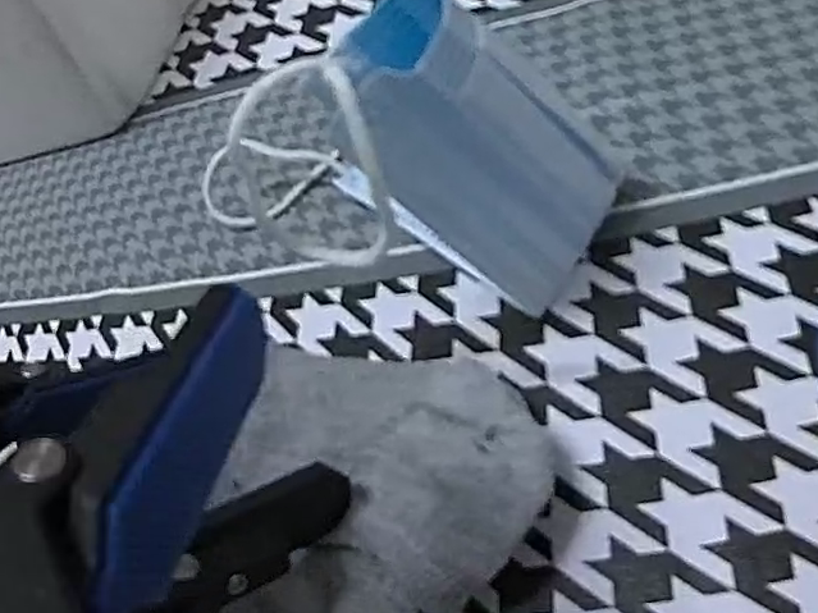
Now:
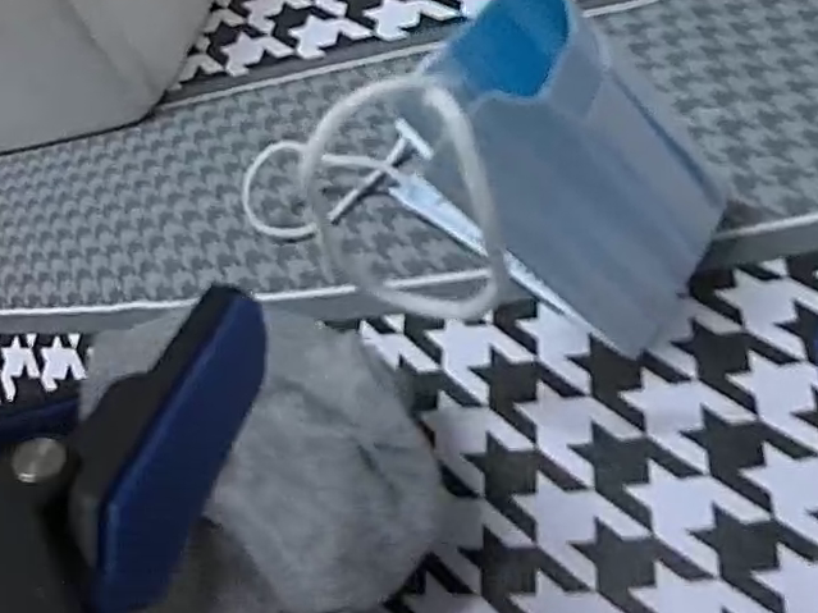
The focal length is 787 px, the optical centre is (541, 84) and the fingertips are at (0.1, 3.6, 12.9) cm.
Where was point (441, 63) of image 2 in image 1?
[343, 48]
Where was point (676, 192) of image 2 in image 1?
[566, 165]
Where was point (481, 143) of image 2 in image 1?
[369, 112]
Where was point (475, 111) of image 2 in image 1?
[367, 86]
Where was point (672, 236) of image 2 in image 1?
[565, 206]
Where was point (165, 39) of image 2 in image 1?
[138, 58]
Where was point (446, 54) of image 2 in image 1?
[347, 41]
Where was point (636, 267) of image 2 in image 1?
[534, 235]
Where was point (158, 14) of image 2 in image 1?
[131, 36]
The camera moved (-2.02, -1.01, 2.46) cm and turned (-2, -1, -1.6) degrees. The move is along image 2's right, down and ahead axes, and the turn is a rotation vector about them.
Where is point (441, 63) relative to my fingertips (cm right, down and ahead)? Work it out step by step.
Same point in image 1: (343, 48)
Lens distortion: small
Without the rotation = (343, 48) rotated by (2, 1, 1.6) degrees = (359, 15)
Parallax in x = 359 - 441 = -82 px
Pixels from centre = 359 - 541 = -182 px
Depth = (focal length × move right - pixels from centre × move ahead) / parallax = (787 × (-2.02) - (-182) × 2.46) / (-82) = (-1589.74 - (-447.72)) / (-82) = -1142.02 / (-82) = 13.9 cm
Right of the camera = (x - centre x) × depth / focal length = (441 - 541) × 13.9 / 787 = -1.8 cm
Down from the camera = (y - centre y) × depth / focal length = (63 - 84) × 13.9 / 787 = -0.4 cm
From the fingertips = (right, down, depth) - fingertips = (-1.8, -0.4, 13.9) - (0.1, 3.6, 12.9) = (-1.9, -4.0, 1.0) cm
Would the fingertips close on that exact spot? no
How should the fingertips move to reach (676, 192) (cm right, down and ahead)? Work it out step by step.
Same point in image 1: (566, 165)
Lens distortion: small
Without the rotation = (566, 165) rotated by (2, 1, 1.6) degrees = (578, 138)
Parallax in x = 578 - 676 = -98 px
Pixels from centre = 578 - 541 = 37 px
Depth = (focal length × move right - pixels from centre × move ahead) / parallax = (787 × (-2.02) - 37 × 2.46) / (-98) = (-1589.74 - 91.02) / (-98) = -1680.76 / (-98) = 17.2 cm
Right of the camera = (x - centre x) × depth / focal length = (676 - 541) × 17.2 / 787 = 3.0 cm
Down from the camera = (y - centre y) × depth / focal length = (192 - 84) × 17.2 / 787 = 2.4 cm
From the fingertips = (right, down, depth) - fingertips = (3.0, 2.4, 17.2) - (0.1, 3.6, 12.9) = (2.9, -1.2, 4.3) cm
Would the fingertips close on that exact spot? no
